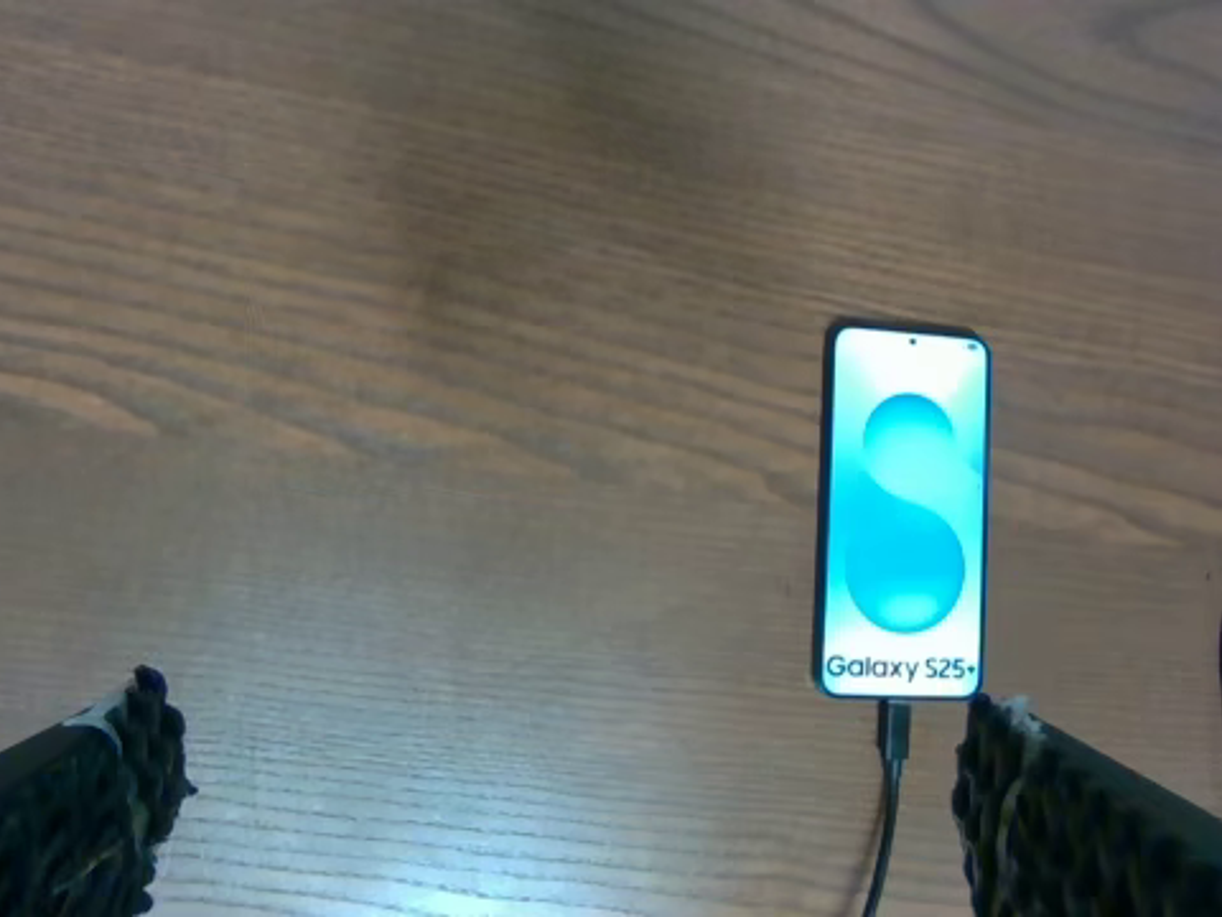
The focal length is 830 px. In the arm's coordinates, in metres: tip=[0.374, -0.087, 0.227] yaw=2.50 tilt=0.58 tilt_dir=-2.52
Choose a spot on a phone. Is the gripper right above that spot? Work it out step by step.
Phone: pixel (907, 370)
Where the gripper would land: (456, 600)
Offset right in the picture ≈ 0.188 m
Offset up in the picture ≈ 0.097 m
Picture right, in the arm's axes = (cos(yaw), sin(yaw)) = (cos(2.50), sin(2.50)) = (-0.801, 0.598)
Picture up, in the arm's axes = (-sin(yaw), cos(yaw)) = (-0.598, -0.801)
Move = offset right × picture right + offset up × picture up = 0.188 × (-0.801, 0.598) + 0.097 × (-0.598, -0.801) = (-0.209, 0.035) m
Target = tip + move = (0.374, -0.087) + (-0.209, 0.035) = (0.165, -0.052) m
Distance to move = √((-0.209)² + 0.035²) = 0.212 m
Lined up (within 0.02 m)? 0.212 ≥ 0.02, so no
